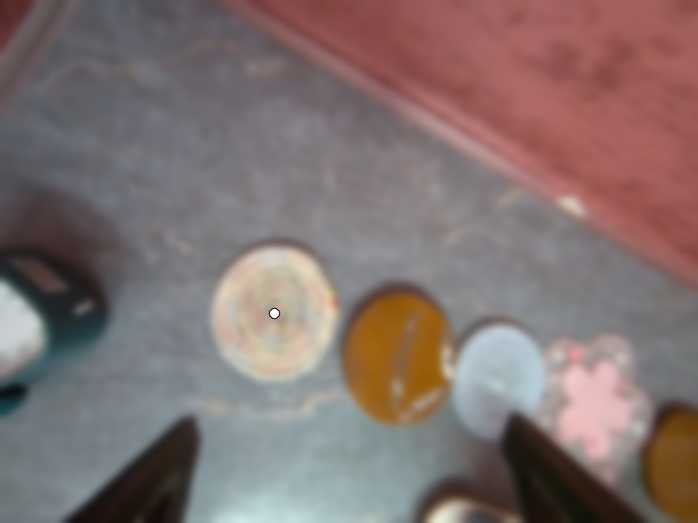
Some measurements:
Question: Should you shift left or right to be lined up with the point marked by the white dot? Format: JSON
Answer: {"estimate": "left"}

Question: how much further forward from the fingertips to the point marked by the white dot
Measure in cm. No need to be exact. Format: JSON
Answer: {"estimate_cm": 16}

